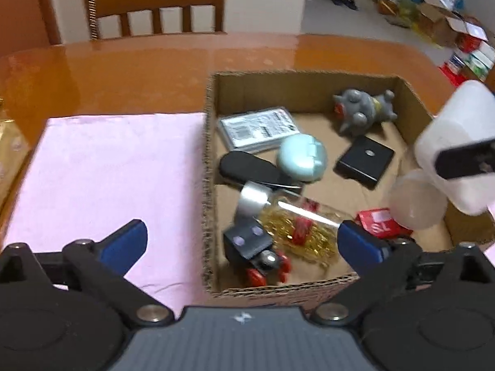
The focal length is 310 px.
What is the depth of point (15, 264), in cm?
7.3
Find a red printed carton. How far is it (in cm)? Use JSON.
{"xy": [379, 220], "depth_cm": 24.3}
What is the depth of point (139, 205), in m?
0.292
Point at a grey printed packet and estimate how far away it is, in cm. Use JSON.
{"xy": [256, 130], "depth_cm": 34.0}
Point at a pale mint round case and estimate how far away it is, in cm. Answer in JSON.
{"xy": [301, 158], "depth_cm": 30.0}
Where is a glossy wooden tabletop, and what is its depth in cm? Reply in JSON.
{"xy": [148, 73], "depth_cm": 45.9}
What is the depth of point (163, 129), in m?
0.368
